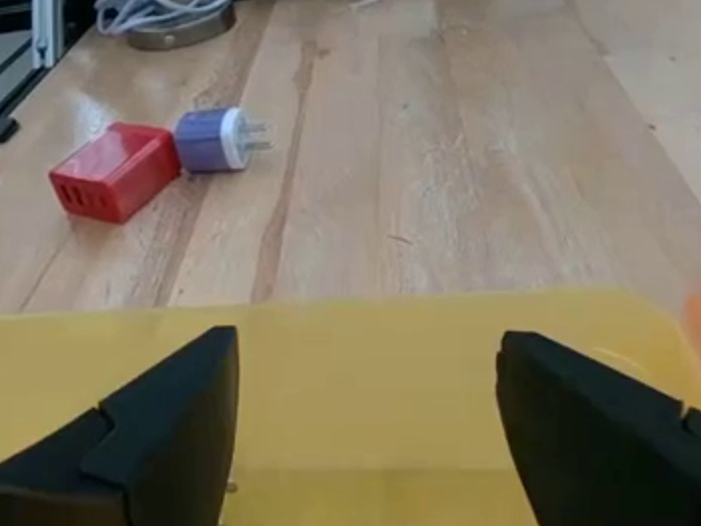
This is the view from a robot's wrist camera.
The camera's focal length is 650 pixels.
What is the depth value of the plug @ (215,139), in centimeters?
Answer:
34 centimeters.
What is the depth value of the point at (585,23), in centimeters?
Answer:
45 centimeters.
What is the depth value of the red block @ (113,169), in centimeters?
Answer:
33 centimeters.
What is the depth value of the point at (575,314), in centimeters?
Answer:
17 centimeters.
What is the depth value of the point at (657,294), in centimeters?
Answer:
25 centimeters.
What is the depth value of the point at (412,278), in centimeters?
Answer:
28 centimeters.
